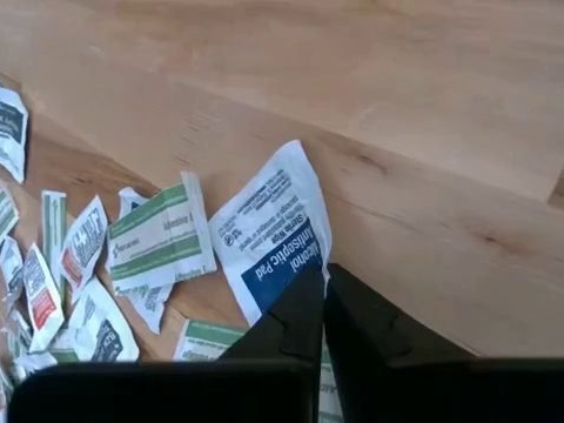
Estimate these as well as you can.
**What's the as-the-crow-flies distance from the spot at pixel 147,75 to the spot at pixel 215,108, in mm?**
~47 mm

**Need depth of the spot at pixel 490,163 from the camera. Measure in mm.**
That's 85 mm.

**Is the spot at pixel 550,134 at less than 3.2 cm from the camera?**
No.

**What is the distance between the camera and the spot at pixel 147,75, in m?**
It's 0.164 m away.

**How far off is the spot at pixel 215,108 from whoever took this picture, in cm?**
Depth: 13.9 cm.

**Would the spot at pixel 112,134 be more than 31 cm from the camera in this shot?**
No.

